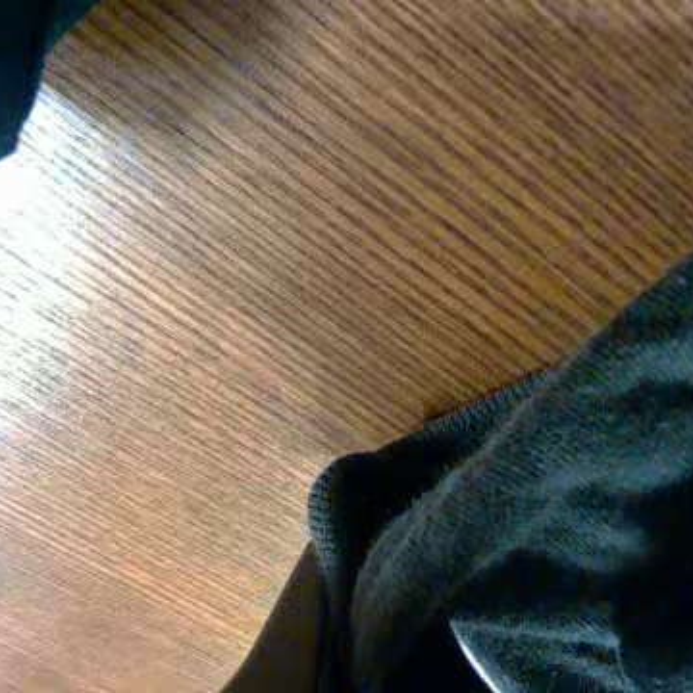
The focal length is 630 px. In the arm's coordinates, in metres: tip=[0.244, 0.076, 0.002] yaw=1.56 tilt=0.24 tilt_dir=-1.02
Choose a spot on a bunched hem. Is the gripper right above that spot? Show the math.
Bunched hem: at (516, 503)
Where the gripper would land: (371, 517)
Gap right in the image ≈ 0.022 m
Gap up in the image ≈ 0.013 m
Image right, in the arm's axes = (cos(yaw), sin(yaw)) = (cos(1.56), sin(1.56)) = (0.011, 1.000)
Image up, in the arm's axes = (-sin(yaw), cos(yaw)) = (-1.000, 0.011)
Move = gap right · image right + gap up · image up = 0.022 · (0.011, 1.000) + 0.013 · (-1.000, 0.011) = (-0.013, 0.022) m
Goal = tip + move = (0.244, 0.076) + (-0.013, 0.022) = (0.231, 0.098) m
Length of the move = √((-0.013)² + 0.022²) = 0.026 m
Lined up (within 0.02 m)? 0.026 ≥ 0.02, so no
